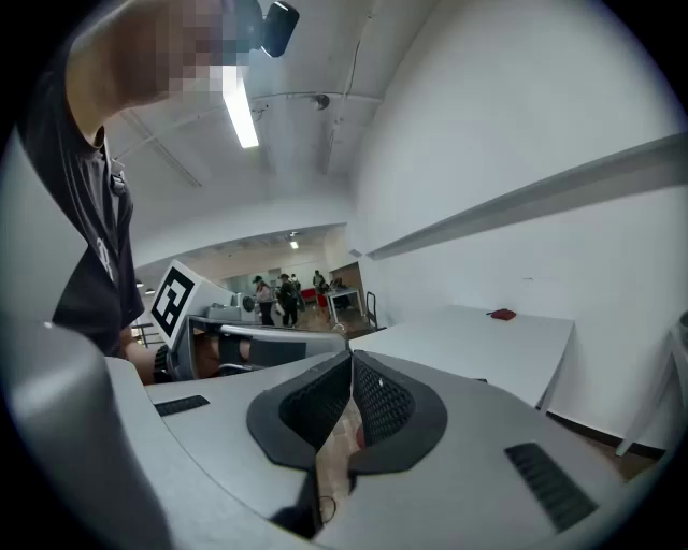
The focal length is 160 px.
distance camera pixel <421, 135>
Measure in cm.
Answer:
90.5 cm
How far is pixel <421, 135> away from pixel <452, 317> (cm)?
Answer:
131.0 cm
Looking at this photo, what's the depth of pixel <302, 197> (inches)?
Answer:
93.7 in
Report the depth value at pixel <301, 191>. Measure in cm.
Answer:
238.1 cm
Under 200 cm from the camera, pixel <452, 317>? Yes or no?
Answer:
yes
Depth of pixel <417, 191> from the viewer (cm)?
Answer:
114.2 cm
